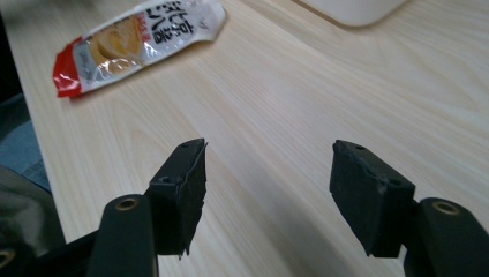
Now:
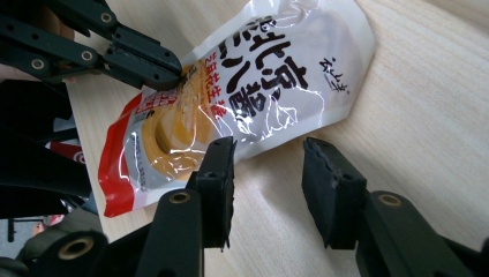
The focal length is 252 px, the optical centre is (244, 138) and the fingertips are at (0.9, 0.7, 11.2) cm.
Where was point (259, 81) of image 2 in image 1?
[170, 27]
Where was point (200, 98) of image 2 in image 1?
[134, 32]
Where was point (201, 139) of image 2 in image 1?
[133, 51]
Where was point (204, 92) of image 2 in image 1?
[137, 29]
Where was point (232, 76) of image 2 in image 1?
[155, 23]
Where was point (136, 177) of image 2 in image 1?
[83, 74]
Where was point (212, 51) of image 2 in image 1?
[141, 11]
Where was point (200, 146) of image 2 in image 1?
[132, 55]
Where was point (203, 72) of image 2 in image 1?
[135, 20]
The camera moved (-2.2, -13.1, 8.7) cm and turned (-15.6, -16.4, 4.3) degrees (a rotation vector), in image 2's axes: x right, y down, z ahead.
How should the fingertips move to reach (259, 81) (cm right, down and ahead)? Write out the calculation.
Same point in image 1: (170, 27)
Lens distortion: small
Corrected for the turn = (170, 27) rotated by (15.6, 16.4, -4.3) degrees = (227, -56)
Parallax in y = -56 - 81 = -137 px
Pixels from centre = -56 - 138 = -194 px
Depth = (focal length * move down - pixels from centre * move ahead) / parallax = (252 * (-13.1) - (-194) * 8.7) / (-137) = (-3301.2 - (-1687.8)) / (-137) = -1613.4 / (-137) = 11.8 cm
Right of the camera = (x - centre x) * depth / focal length = (259 - 244) * 11.8 / 252 = 0.7 cm
Down from the camera = (y - centre y) * depth / focal length = (81 - 138) * 11.8 / 252 = -2.7 cm
Offset = (right, down, depth) - fingertips = (0.7, -2.7, 11.8) - (0.9, 0.7, 11.2) = (-0.2, -3.4, 0.6) cm
Is that point where the fingertips would close? no
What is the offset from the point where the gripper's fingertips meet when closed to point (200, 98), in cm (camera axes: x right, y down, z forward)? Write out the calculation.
Same point in image 1: (134, 32)
Lens distortion: small
Corrected for the turn = (134, 32) rotated by (15.6, 16.4, -4.3) degrees = (192, -40)
Parallax in y = -40 - 98 = -138 px
Pixels from centre = -40 - 138 = -178 px
Depth = (focal length * move down - pixels from centre * move ahead) / parallax = (252 * (-13.1) - (-178) * 8.7) / (-138) = (-3301.2 - (-1548.6)) / (-138) = -1752.6 / (-138) = 12.7 cm
Right of the camera = (x - centre x) * depth / focal length = (200 - 244) * 12.7 / 252 = -2.2 cm
Down from the camera = (y - centre y) * depth / focal length = (98 - 138) * 12.7 / 252 = -2.0 cm
Offset = (right, down, depth) - fingertips = (-2.2, -2.0, 12.7) - (0.9, 0.7, 11.2) = (-3.1, -2.7, 1.5) cm
Is that point where the fingertips would close? no
